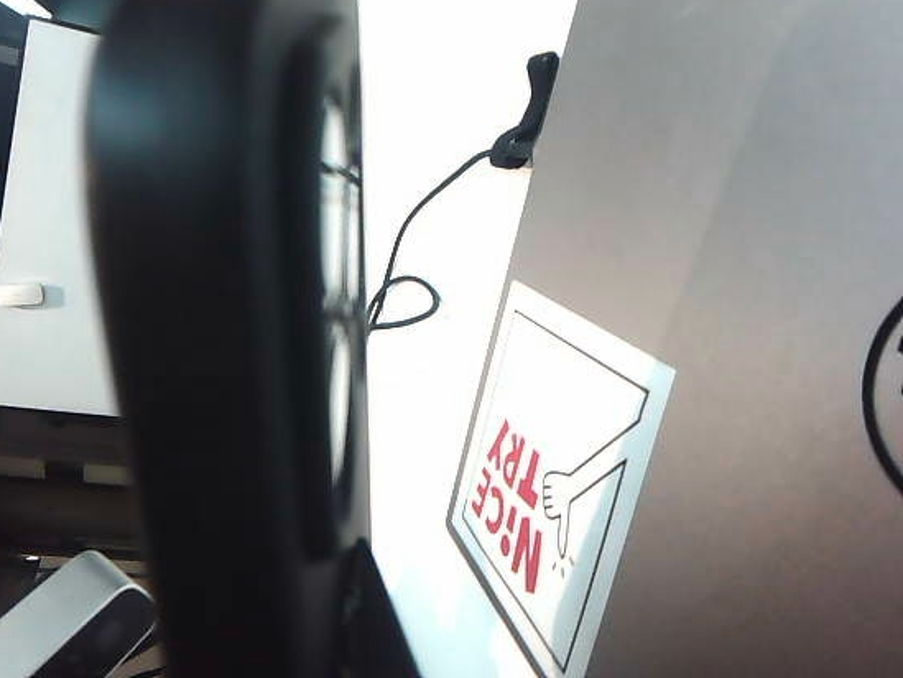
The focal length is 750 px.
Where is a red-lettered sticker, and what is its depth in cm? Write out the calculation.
Pixel: (560, 479)
Edge pixels: (505, 617), (593, 325)
Apparent span = √((593 - 505)² + (617 - 325)²) = 305 px
Real span ≈ 9.2 cm
Distance = focal length × real span / apparent span = 750 × 9.2 / 305 = 22.6 cm
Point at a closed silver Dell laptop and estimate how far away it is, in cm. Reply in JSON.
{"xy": [755, 134], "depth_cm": 16.0}
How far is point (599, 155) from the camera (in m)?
0.219
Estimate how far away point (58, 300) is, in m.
2.398
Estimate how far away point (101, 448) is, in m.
2.747
